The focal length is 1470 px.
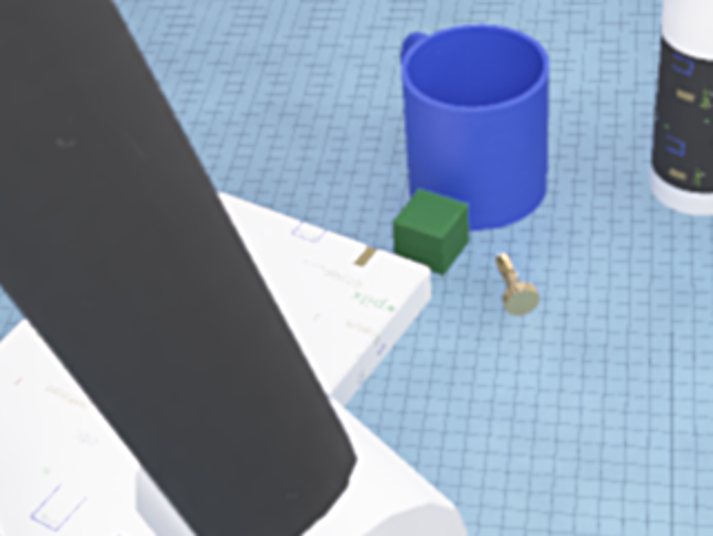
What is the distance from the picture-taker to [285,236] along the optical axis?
0.801m

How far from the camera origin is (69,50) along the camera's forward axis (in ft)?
0.913

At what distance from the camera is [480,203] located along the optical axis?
0.811m

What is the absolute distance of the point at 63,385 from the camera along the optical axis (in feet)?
2.399

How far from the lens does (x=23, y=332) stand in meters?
0.761

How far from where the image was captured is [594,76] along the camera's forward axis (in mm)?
920

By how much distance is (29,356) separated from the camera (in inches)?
29.43

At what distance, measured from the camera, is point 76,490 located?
68.2cm

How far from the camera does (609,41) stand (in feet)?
3.105
